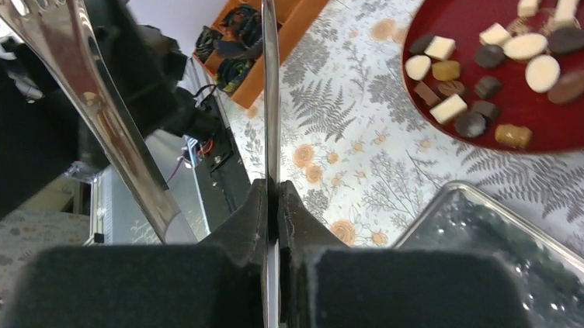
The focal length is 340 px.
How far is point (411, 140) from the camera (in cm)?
43.8
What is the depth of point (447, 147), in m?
0.41
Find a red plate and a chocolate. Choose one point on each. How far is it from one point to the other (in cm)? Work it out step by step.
Red plate: pixel (456, 14), depth ≈ 45.3 cm
Chocolate: pixel (570, 88), depth ≈ 32.8 cm
Difference in the image plane ≈ 13.0 cm
Depth difference = 45.3 - 32.8 = 12.5 cm
Distance = sqrt(difference in the image plane^2 + depth difference^2) = sqrt(13.0^2 + 12.5^2) = 18.0 cm
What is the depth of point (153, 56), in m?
0.22
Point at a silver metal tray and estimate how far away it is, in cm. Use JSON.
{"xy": [464, 222], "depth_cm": 36.3}
